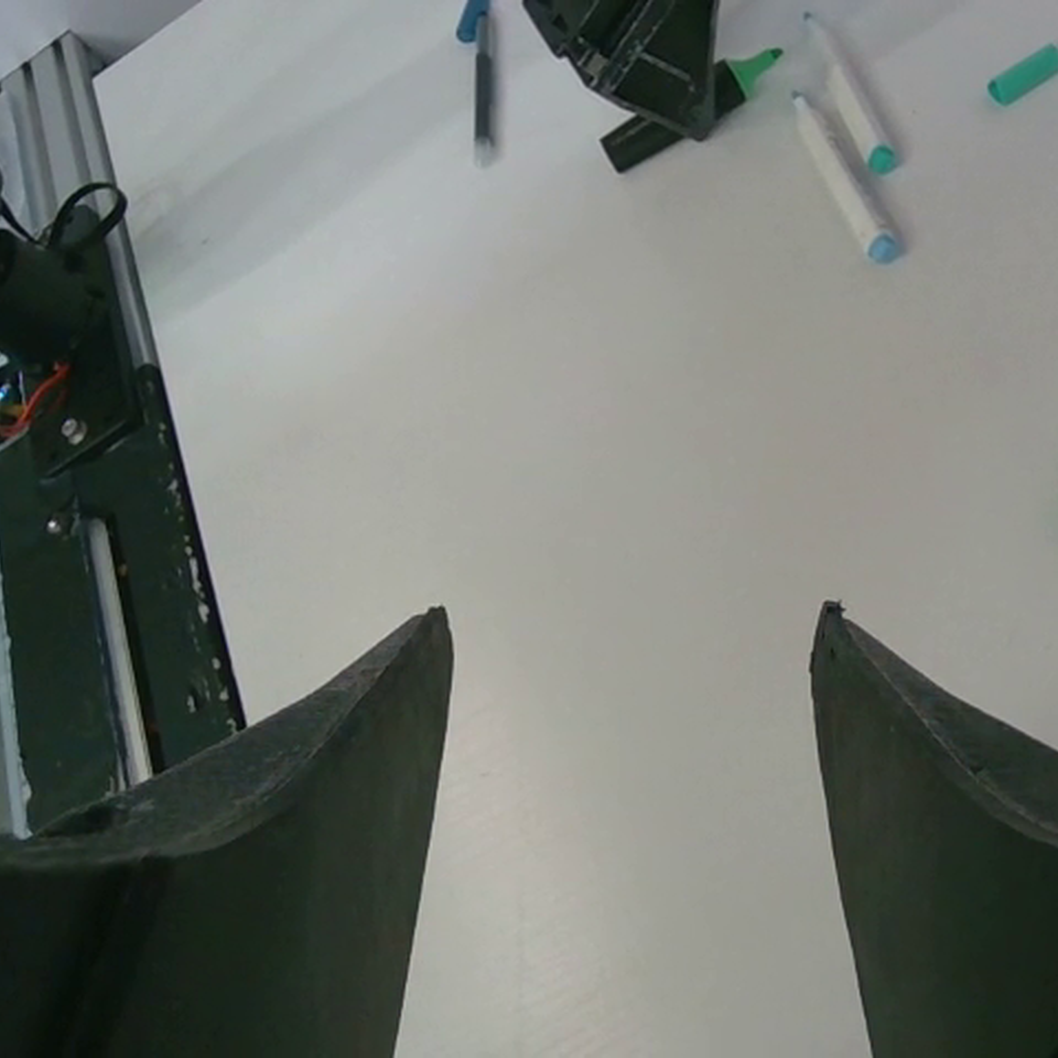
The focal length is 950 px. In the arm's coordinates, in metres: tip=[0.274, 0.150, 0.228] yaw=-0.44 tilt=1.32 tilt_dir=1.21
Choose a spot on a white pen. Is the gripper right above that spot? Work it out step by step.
White pen: pixel (878, 241)
Where the gripper would land: (829, 809)
Gap right in the picture ≈ 0.042 m
Gap up in the picture ≈ 0.232 m
Picture right, in the arm's axes = (cos(yaw), sin(yaw)) = (cos(-0.44), sin(-0.44)) = (0.905, -0.426)
Picture up, in the arm's axes = (-sin(yaw), cos(yaw)) = (0.426, 0.905)
Move = gap right * picture right + gap up * picture up = 0.042 * (0.905, -0.426) + 0.232 * (0.426, 0.905) = (0.137, 0.192) m
Target = tip + move = (0.274, 0.150) + (0.137, 0.192) = (0.411, 0.342) m
Length of the move = sqrt(0.137^2 + 0.192^2) = 0.236 m
Lined up (within 0.02 m)? 0.236 >= 0.02, so no
